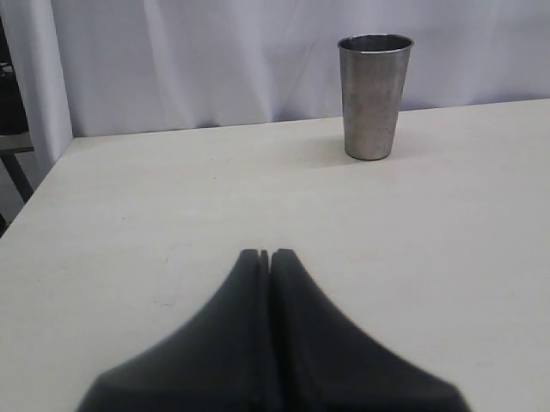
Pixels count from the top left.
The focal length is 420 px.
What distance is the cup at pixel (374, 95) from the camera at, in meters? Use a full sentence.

The distance from the camera to the cup at pixel (374, 95) is 0.500 meters.

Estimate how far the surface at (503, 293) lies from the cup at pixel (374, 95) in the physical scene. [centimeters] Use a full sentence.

The real-world distance between the cup at pixel (374, 95) and the surface at (503, 293) is approximately 25.6 centimeters.

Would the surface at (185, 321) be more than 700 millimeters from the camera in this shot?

No

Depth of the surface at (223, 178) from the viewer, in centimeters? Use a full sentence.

The estimated depth of the surface at (223, 178) from the camera is 53.4 centimeters.

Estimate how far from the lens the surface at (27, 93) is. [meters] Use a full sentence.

The surface at (27, 93) is at a depth of 0.580 meters.

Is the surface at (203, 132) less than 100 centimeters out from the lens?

Yes

